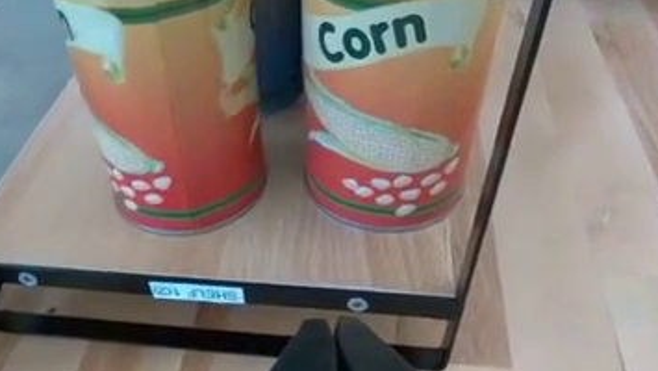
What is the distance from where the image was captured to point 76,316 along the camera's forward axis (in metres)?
0.245

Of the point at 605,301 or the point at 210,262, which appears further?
the point at 605,301

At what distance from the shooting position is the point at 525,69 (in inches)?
6.15

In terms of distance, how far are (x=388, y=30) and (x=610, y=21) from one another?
0.350 meters

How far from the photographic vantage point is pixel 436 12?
7.15 inches

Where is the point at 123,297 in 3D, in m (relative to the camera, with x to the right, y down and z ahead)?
(-0.088, 0.048, 0.244)

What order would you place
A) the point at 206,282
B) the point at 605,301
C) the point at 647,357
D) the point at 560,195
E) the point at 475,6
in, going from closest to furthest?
the point at 475,6, the point at 206,282, the point at 647,357, the point at 605,301, the point at 560,195

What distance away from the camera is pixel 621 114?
0.382 m

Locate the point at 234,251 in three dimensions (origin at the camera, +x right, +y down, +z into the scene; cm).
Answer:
(-3.7, 2.5, 22.7)

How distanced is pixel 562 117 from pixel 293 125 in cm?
18.0

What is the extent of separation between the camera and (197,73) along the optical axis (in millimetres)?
197

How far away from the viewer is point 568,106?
1.270ft

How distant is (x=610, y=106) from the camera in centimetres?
38.9

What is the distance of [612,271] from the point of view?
0.286 metres

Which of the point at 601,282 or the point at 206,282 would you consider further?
the point at 601,282

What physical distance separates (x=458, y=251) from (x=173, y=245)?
109 mm

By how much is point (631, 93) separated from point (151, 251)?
0.317 metres

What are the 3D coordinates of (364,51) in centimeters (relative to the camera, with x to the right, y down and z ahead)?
(1.0, -4.0, 19.0)

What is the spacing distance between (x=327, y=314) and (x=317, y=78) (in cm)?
8.7

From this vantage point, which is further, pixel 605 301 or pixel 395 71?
pixel 605 301

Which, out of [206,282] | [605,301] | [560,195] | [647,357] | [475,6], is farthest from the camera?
[560,195]

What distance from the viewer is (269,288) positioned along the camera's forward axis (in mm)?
218

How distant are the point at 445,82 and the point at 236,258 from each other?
0.317ft
